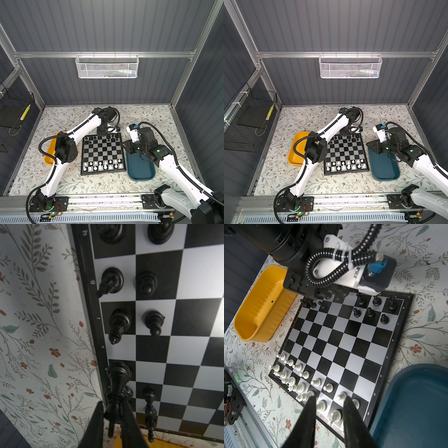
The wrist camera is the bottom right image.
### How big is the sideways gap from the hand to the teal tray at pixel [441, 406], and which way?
16.8 cm to the right.

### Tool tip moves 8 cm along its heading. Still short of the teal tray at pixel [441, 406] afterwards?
No.

